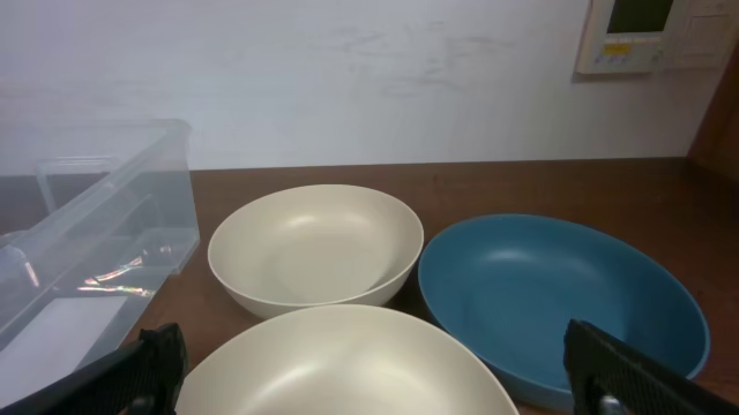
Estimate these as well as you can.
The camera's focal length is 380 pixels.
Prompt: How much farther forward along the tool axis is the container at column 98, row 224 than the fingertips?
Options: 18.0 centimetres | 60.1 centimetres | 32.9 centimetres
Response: 18.0 centimetres

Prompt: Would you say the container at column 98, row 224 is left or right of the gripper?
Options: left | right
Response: left

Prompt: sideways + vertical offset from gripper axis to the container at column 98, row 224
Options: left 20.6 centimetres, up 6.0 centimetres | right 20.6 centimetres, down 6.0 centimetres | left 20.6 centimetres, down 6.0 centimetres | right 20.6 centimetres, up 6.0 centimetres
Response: left 20.6 centimetres, down 6.0 centimetres

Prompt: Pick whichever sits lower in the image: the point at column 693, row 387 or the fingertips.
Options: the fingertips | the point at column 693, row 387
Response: the point at column 693, row 387

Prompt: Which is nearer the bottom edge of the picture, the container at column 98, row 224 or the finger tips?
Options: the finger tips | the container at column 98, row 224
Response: the finger tips

